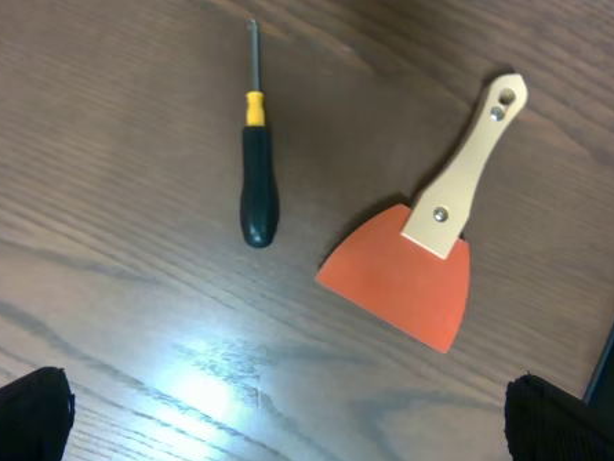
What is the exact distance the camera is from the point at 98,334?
288mm

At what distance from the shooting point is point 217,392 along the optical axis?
29.3cm

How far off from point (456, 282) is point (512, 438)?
0.202m

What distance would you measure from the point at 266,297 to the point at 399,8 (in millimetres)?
213

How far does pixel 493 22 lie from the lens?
309mm

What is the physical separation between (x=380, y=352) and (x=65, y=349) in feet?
0.683

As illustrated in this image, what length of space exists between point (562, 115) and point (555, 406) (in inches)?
11.30

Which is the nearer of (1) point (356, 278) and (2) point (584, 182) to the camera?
(1) point (356, 278)

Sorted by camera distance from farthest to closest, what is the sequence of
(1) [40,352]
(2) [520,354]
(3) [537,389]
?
1. (2) [520,354]
2. (1) [40,352]
3. (3) [537,389]

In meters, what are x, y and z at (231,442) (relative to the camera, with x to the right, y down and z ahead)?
(-0.051, 0.141, 0.293)

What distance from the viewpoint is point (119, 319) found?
289 mm

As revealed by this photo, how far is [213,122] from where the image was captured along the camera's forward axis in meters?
0.295

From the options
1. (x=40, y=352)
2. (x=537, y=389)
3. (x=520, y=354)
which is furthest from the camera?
(x=520, y=354)

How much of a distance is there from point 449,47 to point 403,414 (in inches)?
9.81

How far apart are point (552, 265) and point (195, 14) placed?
29.4cm

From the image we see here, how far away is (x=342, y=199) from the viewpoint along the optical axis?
0.300 metres

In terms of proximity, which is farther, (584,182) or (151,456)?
(584,182)

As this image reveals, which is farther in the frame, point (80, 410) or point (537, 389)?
point (80, 410)

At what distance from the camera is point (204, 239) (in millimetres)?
294

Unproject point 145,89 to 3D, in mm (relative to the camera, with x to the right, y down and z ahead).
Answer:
(-107, -93, 293)

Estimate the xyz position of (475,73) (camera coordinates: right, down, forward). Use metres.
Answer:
(0.113, -0.106, 0.307)

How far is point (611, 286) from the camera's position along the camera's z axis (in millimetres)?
312

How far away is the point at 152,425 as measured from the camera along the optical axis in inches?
11.42
